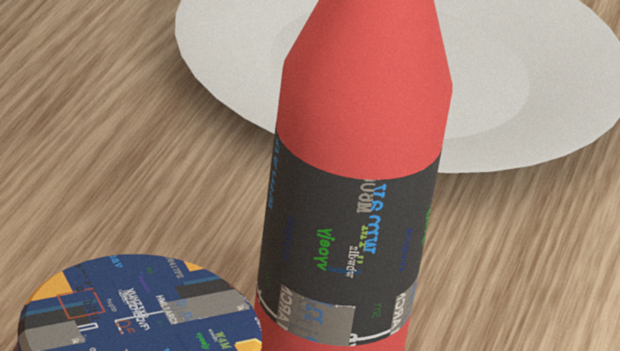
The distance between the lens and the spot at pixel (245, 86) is 81.7 cm.
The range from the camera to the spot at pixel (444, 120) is 58.9 cm.
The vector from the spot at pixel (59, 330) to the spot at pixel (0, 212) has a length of 24.5 cm.
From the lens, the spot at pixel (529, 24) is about 90.4 cm away.
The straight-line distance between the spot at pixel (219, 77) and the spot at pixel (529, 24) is 18.7 cm.
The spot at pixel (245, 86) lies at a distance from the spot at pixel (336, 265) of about 23.0 cm.
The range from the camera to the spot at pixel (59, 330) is 49.8 cm.
